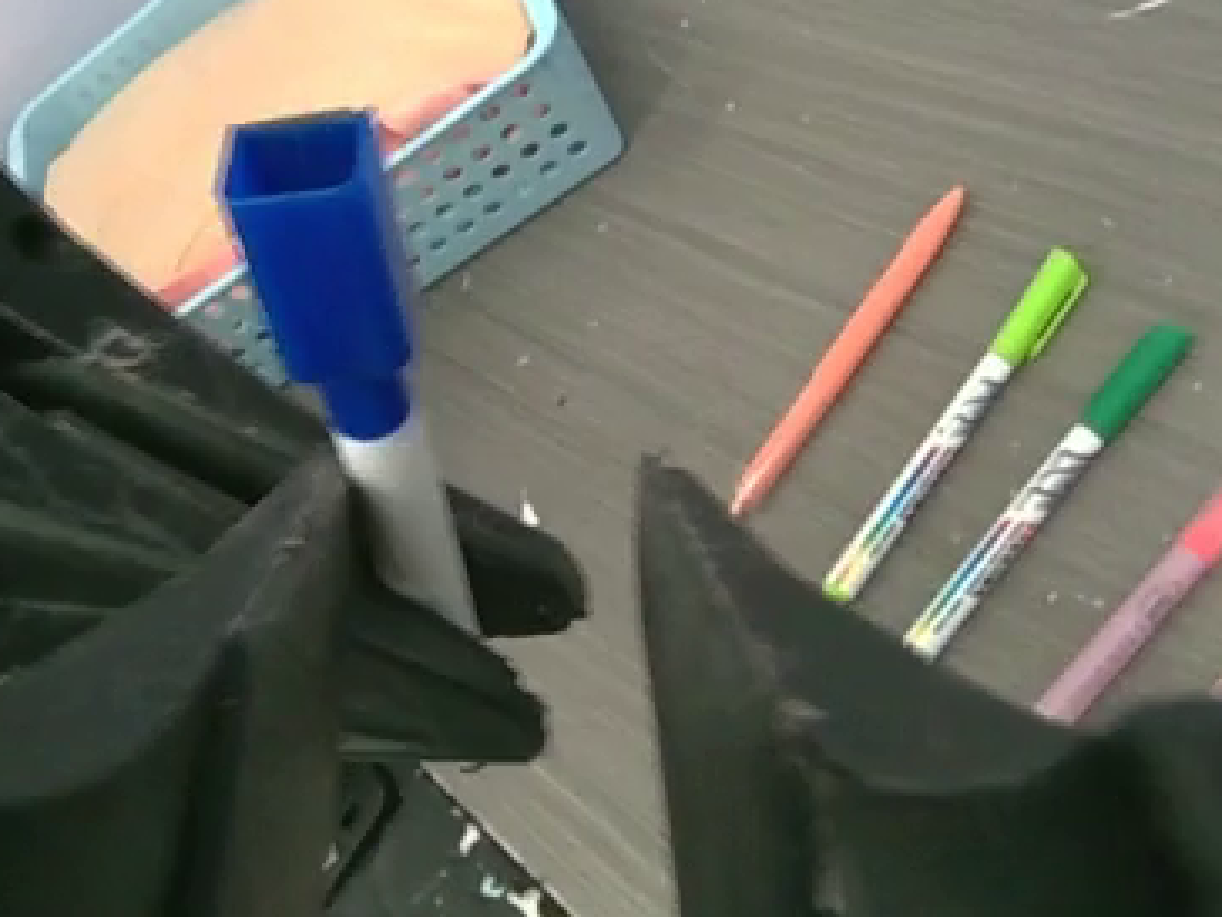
closer one? the blue cap / the blue basket
=> The blue cap
